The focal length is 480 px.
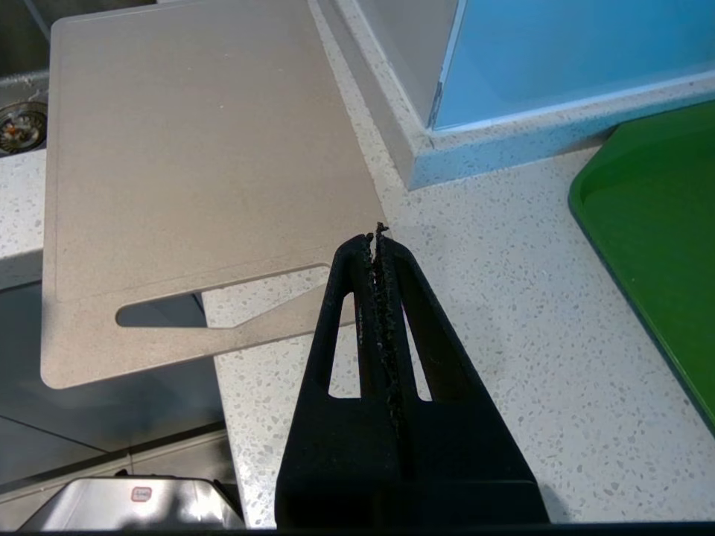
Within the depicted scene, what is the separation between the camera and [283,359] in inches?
11.99

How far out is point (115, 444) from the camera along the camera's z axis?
95.2 centimetres

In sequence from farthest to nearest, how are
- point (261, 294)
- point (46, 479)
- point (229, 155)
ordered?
point (46, 479)
point (229, 155)
point (261, 294)

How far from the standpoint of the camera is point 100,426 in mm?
814

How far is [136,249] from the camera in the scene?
33.9 centimetres

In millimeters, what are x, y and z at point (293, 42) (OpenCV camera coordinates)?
(-61, -212, 444)

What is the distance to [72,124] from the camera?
0.39m

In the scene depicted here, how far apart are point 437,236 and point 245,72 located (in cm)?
23.1

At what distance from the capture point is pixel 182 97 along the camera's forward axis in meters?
0.41

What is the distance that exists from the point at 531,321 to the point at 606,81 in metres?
0.19

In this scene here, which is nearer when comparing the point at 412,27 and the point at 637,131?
the point at 412,27

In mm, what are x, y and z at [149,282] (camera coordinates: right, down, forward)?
(-147, 10, 327)

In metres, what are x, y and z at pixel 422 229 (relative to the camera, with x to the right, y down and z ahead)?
(0.048, -0.029, 0.363)

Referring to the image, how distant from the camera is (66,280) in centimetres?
32.5

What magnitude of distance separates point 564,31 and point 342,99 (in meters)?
0.18

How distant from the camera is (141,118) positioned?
0.40m

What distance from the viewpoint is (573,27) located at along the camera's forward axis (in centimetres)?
30.4

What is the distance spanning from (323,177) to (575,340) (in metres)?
0.22

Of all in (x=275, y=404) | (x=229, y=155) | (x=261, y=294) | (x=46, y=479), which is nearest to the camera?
(x=275, y=404)

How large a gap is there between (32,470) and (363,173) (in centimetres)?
101.9

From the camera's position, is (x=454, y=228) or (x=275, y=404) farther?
(x=454, y=228)

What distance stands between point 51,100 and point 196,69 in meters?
0.13

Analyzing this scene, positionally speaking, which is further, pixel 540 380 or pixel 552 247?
pixel 552 247
